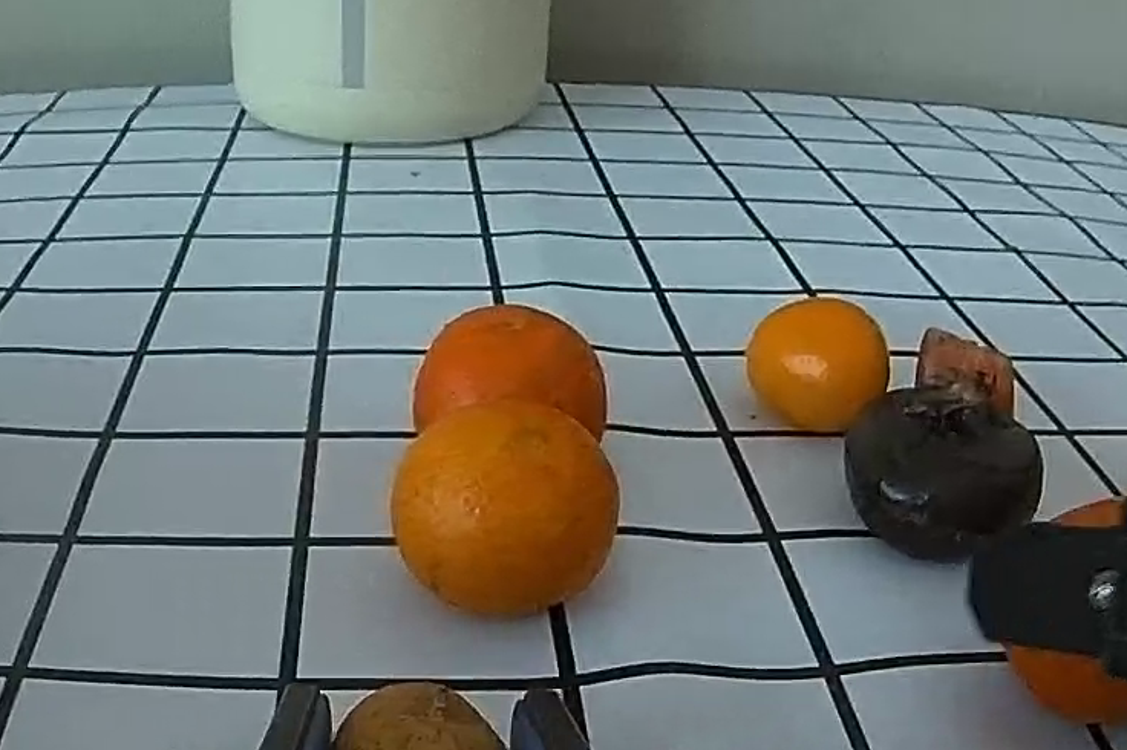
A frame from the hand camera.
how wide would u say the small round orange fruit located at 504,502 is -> 3.9 cm
